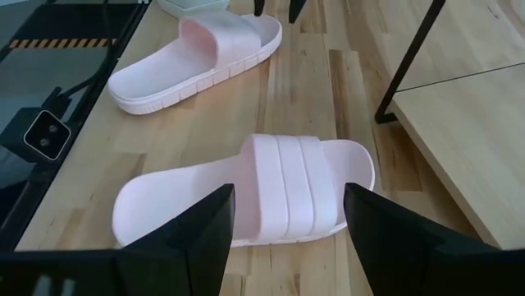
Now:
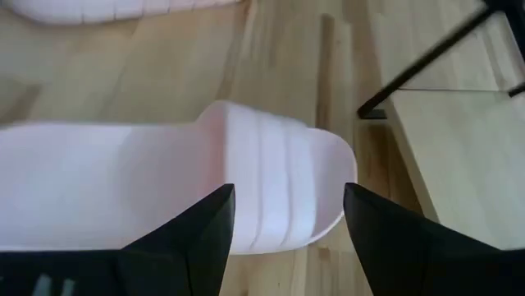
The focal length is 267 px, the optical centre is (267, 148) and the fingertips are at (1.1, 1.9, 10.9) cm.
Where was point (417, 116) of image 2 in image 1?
[423, 109]
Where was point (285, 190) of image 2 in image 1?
[306, 191]
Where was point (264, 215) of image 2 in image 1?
[291, 212]
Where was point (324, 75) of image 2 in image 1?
[339, 96]
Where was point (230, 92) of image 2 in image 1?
[264, 127]
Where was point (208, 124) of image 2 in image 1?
[245, 153]
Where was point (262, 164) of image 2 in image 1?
[284, 174]
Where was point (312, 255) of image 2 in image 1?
[349, 244]
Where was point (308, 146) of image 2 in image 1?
[323, 156]
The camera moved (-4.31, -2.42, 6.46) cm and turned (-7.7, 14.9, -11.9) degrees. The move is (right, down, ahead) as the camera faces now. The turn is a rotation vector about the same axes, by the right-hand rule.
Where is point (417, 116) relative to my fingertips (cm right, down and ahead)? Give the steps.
Match in image 1: (423, 109)
Lens distortion: small
With the camera's turn undone = (423, 109) rotated by (7.7, -14.9, 11.9) degrees = (351, 102)
Shift in x = 351 - 417 = -66 px
Pixels from centre = 351 - 267 = 84 px
Depth = (focal length * move right - pixels from centre * move ahead) / shift = (267 * (-4.31) - 84 * 6.46) / (-66) = (-1150.77 - 542.64) / (-66) = -1693.41 / (-66) = 25.7 cm
Right of the camera = (x - centre x) * depth / focal length = (417 - 267) * 25.7 / 267 = 14.4 cm
Down from the camera = (y - centre y) * depth / focal length = (116 - 148) * 25.7 / 267 = -3.1 cm
Offset = (right, down, depth) - fingertips = (14.4, -3.1, 25.7) - (1.1, 1.9, 10.9) = (13.3, -5.0, 14.8) cm
Between the fingers? no
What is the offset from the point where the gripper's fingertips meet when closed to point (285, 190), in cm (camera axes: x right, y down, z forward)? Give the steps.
Match in image 1: (306, 191)
Lens distortion: small
With the camera's turn undone = (306, 191) rotated by (7.7, -14.9, 11.9) degrees = (231, 155)
Shift in x = 231 - 285 = -54 px
Pixels from centre = 231 - 267 = -36 px
Depth = (focal length * move right - pixels from centre * move ahead) / shift = (267 * (-4.31) - (-36) * 6.46) / (-54) = (-1150.77 - (-232.56)) / (-54) = -918.21 / (-54) = 17.0 cm
Right of the camera = (x - centre x) * depth / focal length = (285 - 267) * 17.0 / 267 = 1.1 cm
Down from the camera = (y - centre y) * depth / focal length = (190 - 148) * 17.0 / 267 = 2.7 cm
Offset = (right, down, depth) - fingertips = (1.1, 2.7, 17.0) - (1.1, 1.9, 10.9) = (0.0, 0.8, 6.1) cm
Between the fingers? no
